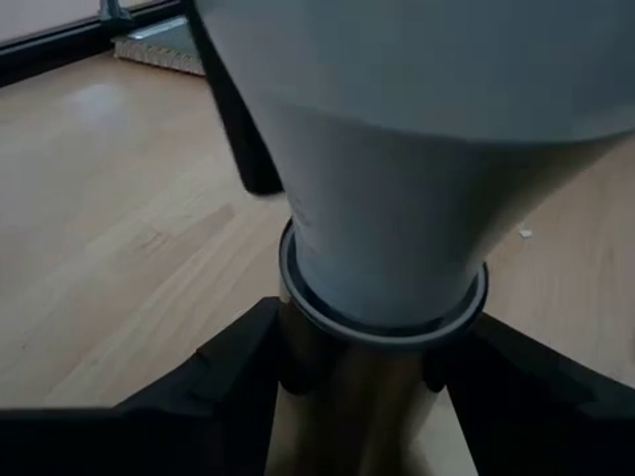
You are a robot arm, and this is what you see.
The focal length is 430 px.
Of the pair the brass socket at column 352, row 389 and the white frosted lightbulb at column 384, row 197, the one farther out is the brass socket.
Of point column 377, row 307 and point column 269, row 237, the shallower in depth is point column 377, row 307.
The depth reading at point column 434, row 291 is 6.8 cm.
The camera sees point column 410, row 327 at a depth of 7.4 cm.
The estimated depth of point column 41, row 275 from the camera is 16.6 cm.
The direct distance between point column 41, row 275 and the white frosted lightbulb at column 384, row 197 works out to 16.4 cm.
